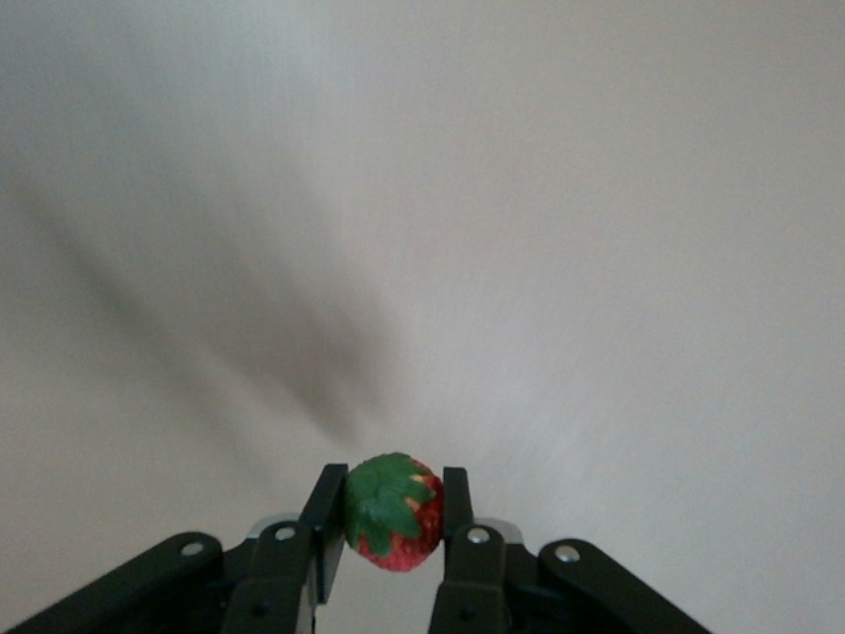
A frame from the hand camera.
Check whether the width of the strawberry is under 4 centimeters. Return a boolean.
Answer:
True
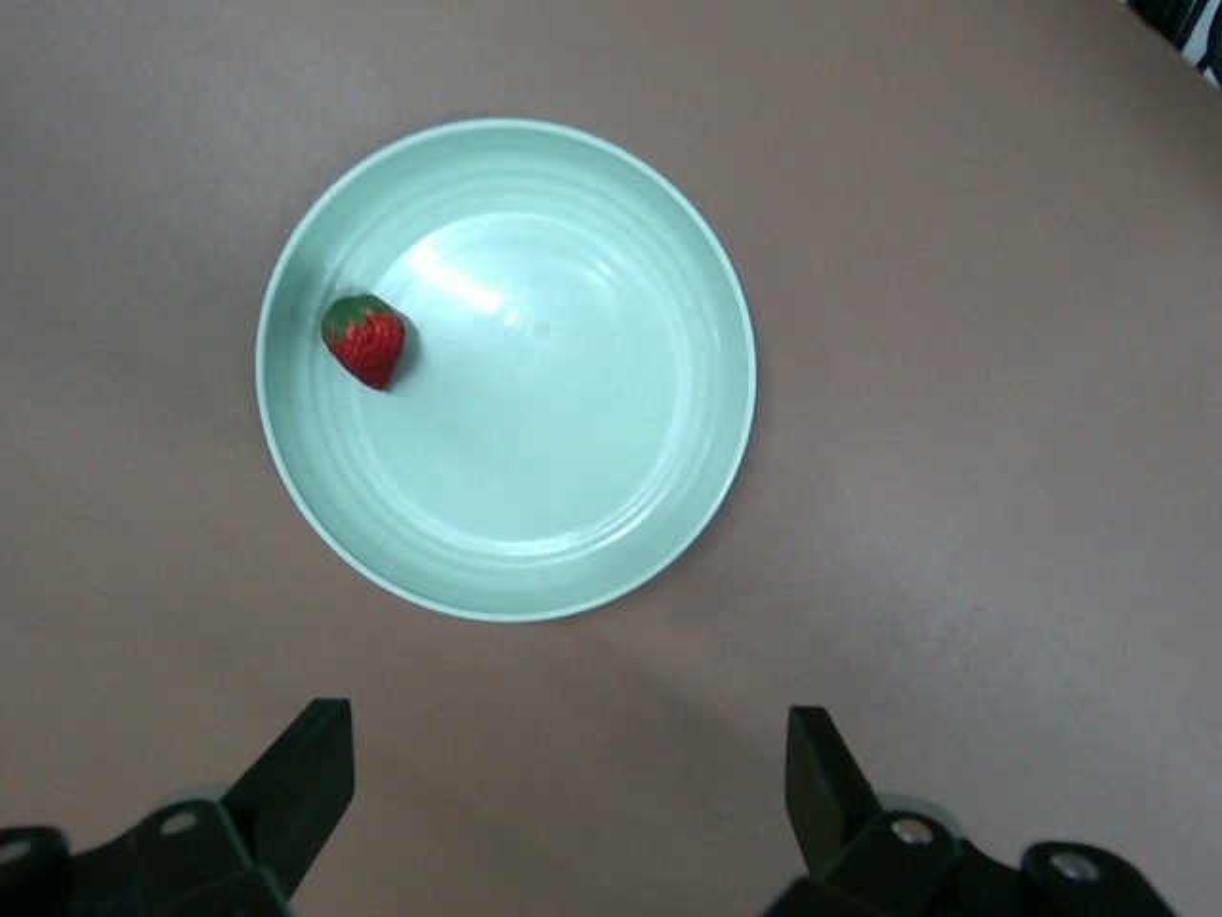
Check whether the width of the plate is under 40 centimeters. Return a boolean.
Answer:
True
